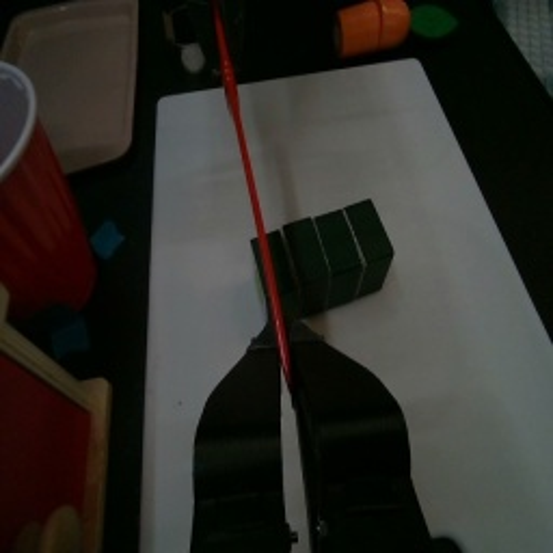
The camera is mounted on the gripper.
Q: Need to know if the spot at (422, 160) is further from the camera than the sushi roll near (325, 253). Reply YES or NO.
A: YES
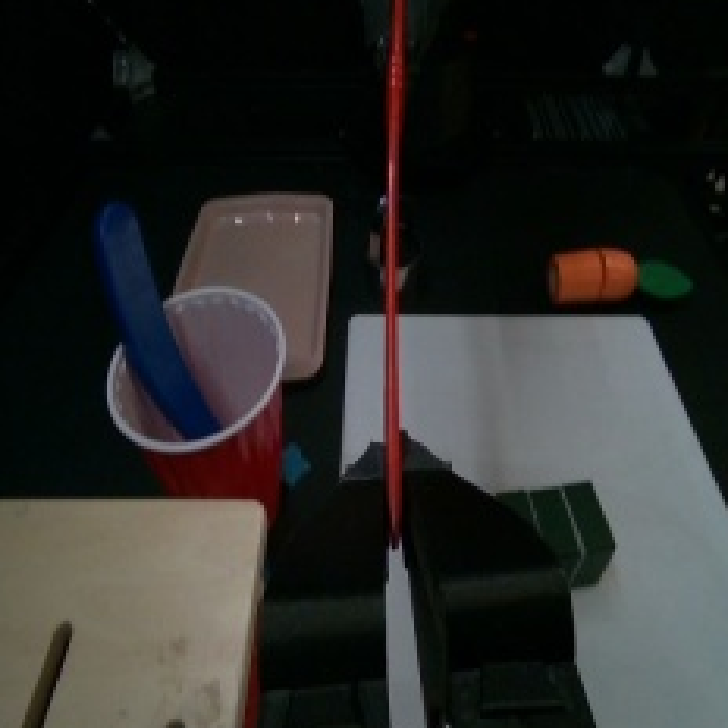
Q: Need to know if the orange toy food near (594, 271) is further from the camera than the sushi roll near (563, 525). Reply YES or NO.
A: YES
